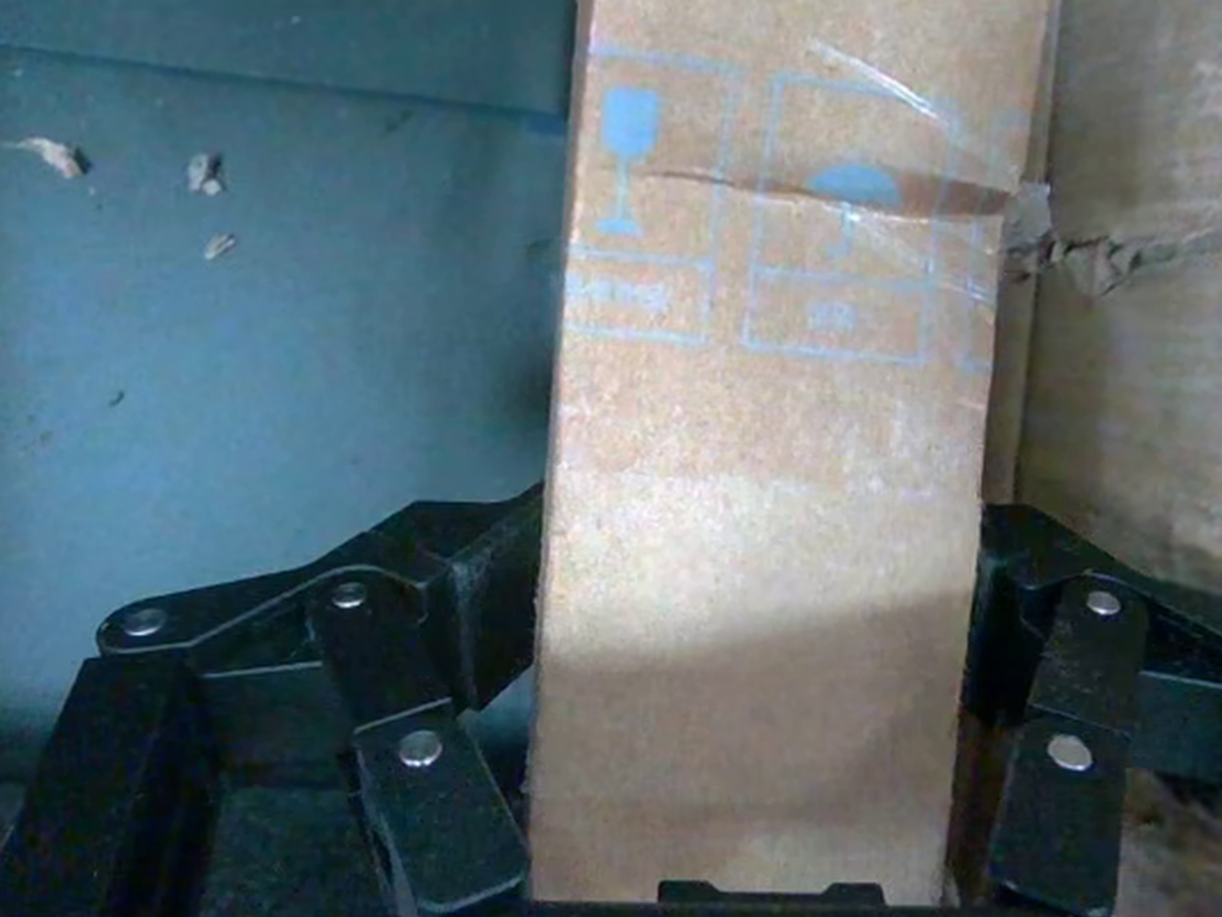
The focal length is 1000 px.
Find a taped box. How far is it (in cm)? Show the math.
Location: (815, 5)
Edge pixels: (558, 370), (983, 400)
Size in pixels = √((983 - 558)² + (400 - 370)²) = 426 px
Real size ≈ 5.1 cm
Depth = focal length × real size / size in pixels = 1000 × 5.1 / 426 = 12.0 cm
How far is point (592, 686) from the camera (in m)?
0.115
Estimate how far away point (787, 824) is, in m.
0.118
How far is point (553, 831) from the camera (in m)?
0.115
